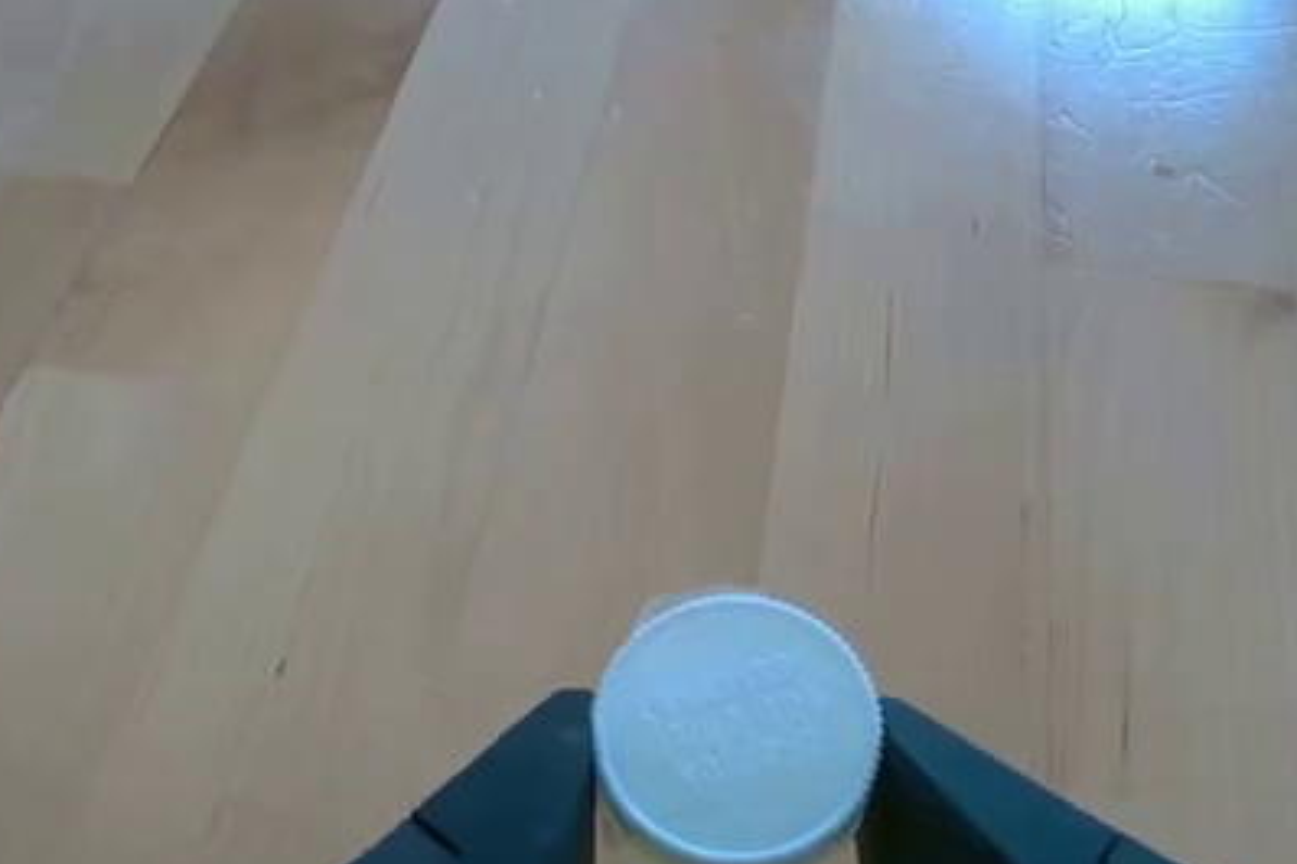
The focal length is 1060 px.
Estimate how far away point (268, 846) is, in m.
0.15
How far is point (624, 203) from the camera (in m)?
0.22
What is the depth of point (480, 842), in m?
0.07
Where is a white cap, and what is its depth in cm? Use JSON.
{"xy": [734, 705], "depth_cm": 9.7}
